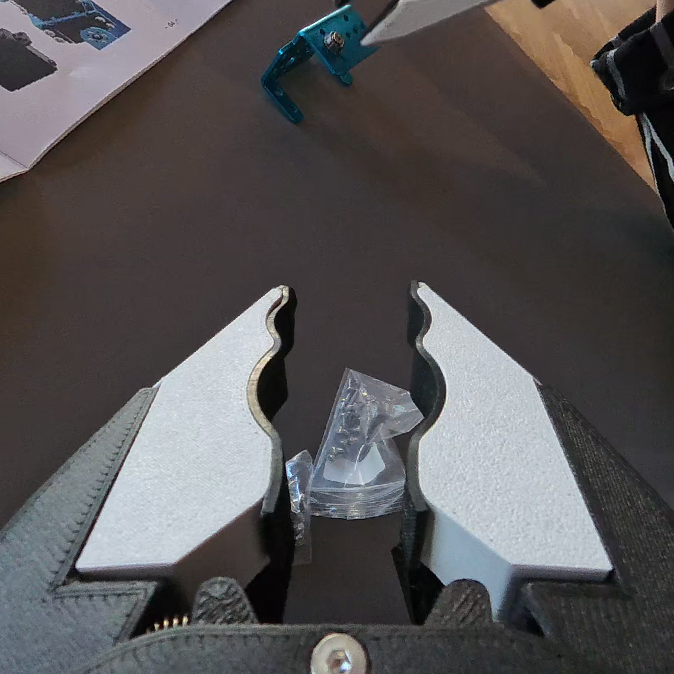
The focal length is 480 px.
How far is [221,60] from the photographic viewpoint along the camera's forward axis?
23.0 cm

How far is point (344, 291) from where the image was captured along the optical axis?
0.212m

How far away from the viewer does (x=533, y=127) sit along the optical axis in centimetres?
33.4

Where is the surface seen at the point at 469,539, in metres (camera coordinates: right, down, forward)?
(0.018, 0.028, 0.066)

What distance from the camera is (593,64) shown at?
292 mm

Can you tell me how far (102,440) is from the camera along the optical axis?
84 millimetres

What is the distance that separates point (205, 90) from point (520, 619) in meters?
0.232

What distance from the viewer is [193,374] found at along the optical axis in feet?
0.325

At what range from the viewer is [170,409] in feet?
0.296

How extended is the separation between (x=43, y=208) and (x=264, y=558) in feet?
0.497

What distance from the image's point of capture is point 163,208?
189 mm

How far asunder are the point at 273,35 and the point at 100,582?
0.268 m

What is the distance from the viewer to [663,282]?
1.097 feet

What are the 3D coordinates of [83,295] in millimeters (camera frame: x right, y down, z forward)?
(-86, -14, 165)

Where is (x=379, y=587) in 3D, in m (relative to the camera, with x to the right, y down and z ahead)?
(0.015, 0.089, 0.171)
